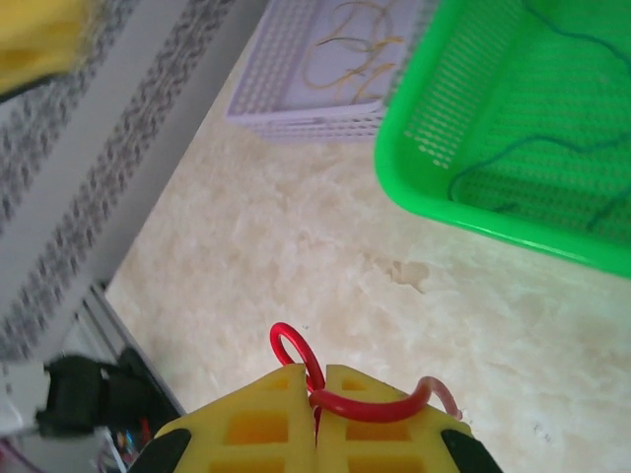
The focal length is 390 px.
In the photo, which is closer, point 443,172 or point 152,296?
point 443,172

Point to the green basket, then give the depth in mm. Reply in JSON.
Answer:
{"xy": [414, 188], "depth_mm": 295}

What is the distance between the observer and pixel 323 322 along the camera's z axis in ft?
1.34

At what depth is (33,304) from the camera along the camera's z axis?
2.248 feet

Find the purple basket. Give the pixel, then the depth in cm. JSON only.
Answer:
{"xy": [297, 122], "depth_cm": 45.4}

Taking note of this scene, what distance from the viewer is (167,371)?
52.8cm

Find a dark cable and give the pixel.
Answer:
(536, 139)

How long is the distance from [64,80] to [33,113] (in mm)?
71

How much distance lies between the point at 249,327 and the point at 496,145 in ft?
1.09

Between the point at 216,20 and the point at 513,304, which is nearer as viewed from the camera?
the point at 513,304

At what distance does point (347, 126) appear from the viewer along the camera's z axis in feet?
1.40

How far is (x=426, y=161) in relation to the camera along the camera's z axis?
34.8cm

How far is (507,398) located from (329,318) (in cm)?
17.8

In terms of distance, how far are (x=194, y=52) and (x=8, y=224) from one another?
43.7 centimetres

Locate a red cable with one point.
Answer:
(366, 407)

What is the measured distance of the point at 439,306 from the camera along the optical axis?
345mm

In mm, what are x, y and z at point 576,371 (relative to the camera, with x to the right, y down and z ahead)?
(185, 93, 272)

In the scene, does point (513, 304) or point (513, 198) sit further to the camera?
point (513, 198)

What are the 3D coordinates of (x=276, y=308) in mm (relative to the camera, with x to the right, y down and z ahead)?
(-46, 80, 454)

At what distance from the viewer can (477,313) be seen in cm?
32.4

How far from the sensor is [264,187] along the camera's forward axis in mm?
543
